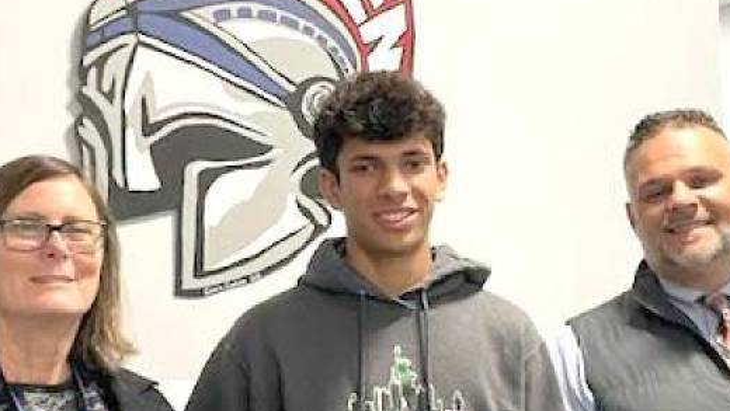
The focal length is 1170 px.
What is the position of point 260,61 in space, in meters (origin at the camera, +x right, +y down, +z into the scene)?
(-0.22, -0.31, 2.50)

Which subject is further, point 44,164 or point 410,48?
point 410,48

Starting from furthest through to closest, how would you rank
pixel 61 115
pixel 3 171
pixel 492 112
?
1. pixel 492 112
2. pixel 61 115
3. pixel 3 171

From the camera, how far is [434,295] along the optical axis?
199 cm

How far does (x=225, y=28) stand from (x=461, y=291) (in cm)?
83

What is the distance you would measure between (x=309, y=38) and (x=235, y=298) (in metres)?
0.59

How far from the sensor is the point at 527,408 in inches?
76.1

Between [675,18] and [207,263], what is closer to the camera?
[207,263]

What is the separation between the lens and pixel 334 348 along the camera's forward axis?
6.32 ft

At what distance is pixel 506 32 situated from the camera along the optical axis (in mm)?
2784

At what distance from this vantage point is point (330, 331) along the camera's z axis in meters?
1.94

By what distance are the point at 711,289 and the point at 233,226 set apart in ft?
3.15

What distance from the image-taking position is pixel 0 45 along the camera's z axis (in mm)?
2308

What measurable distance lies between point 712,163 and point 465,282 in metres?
0.51

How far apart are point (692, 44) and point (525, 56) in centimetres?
50

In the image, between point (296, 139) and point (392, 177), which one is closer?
point (392, 177)

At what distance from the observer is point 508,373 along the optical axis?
194 cm

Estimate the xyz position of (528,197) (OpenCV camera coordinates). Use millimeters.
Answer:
(386, -20, 2759)

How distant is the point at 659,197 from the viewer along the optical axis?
2.14 metres

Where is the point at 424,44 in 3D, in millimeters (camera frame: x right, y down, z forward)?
(137, -371, 2692)

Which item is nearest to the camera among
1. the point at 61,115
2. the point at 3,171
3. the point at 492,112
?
the point at 3,171

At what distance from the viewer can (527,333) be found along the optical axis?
199 centimetres

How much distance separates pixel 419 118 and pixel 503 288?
904mm
